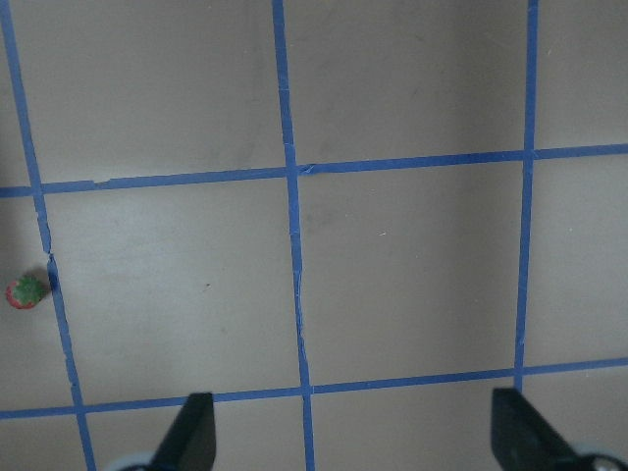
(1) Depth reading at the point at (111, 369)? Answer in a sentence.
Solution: The distance between the lens and the point at (111, 369) is 18.9 inches.
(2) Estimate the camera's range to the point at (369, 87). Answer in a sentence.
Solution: The point at (369, 87) is at a depth of 16.9 inches.
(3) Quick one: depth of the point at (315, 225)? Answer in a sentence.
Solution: The camera sees the point at (315, 225) at a depth of 17.9 inches.
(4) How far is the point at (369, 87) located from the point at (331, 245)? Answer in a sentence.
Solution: The distance separating the point at (369, 87) and the point at (331, 245) is roughly 6.2 inches.
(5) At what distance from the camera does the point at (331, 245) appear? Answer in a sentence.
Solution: From where the picture was taken, the point at (331, 245) is about 18.2 inches away.
